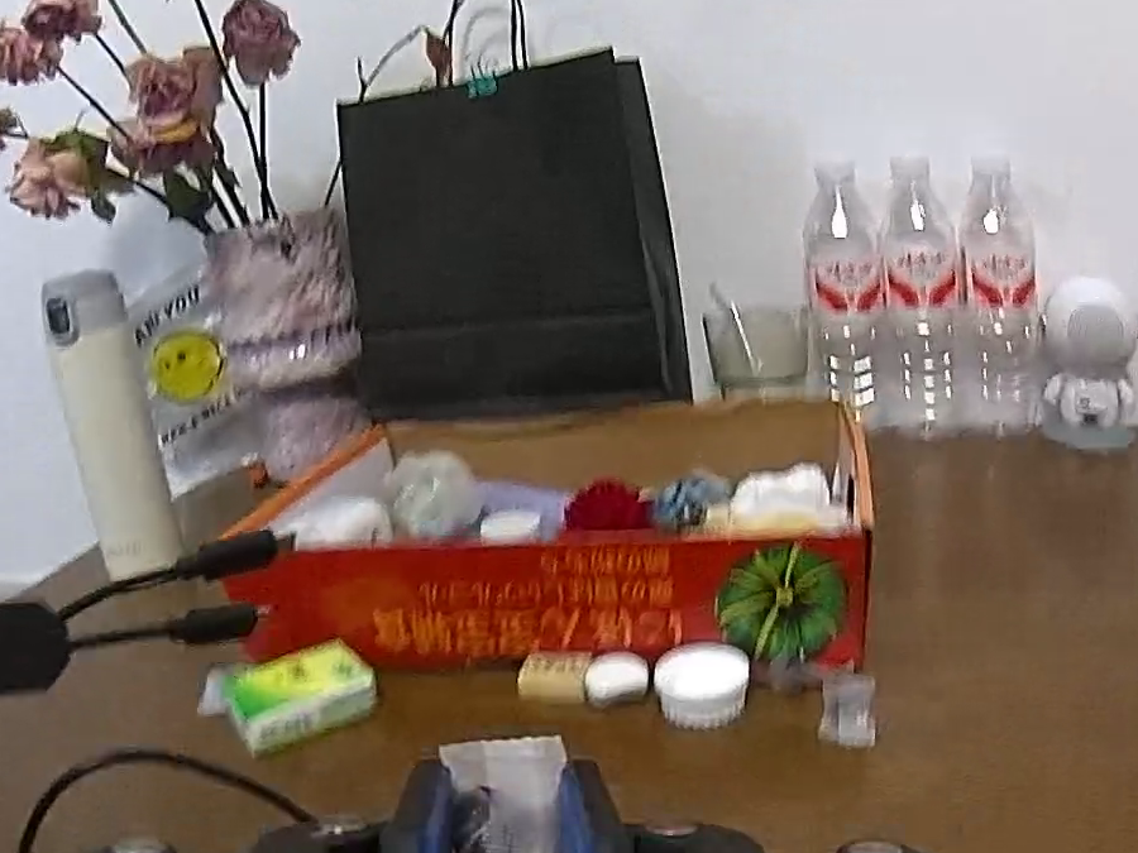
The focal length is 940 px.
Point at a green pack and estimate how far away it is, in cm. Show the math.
Position in the image: (300, 695)
Opposite edges: (227, 716), (376, 678)
Size in pixels = sqrt((376 - 227)^2 + (716 - 678)^2) = 154 px
Real size: about 7.2 cm
Depth = focal length * real size / size in pixels = 940 * 7.2 / 154 = 43.9 cm
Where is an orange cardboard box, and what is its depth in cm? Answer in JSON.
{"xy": [553, 619], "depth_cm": 43.6}
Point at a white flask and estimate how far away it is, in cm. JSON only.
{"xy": [110, 423], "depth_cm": 61.8}
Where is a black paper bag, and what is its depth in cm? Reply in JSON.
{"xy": [515, 234], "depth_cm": 68.9}
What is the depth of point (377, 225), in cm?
72.5
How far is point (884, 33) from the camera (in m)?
0.618
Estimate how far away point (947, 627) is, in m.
0.425
